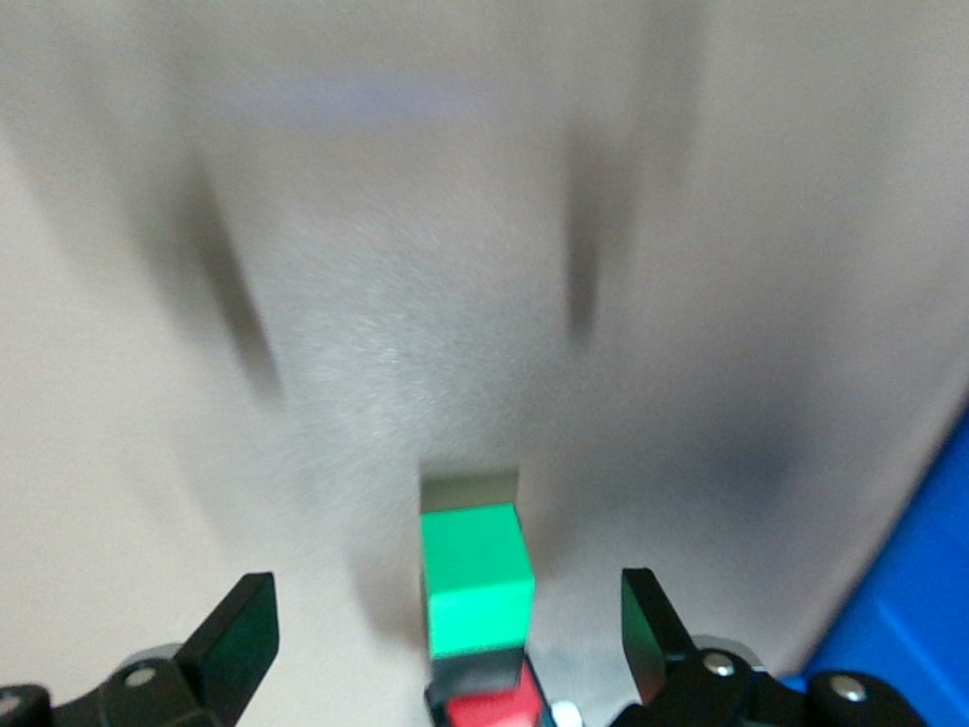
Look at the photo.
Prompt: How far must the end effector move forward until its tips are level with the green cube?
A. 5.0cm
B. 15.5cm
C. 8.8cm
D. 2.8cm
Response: D.

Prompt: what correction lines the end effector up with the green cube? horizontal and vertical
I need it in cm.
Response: Right 0.8cm; down 1.5cm.

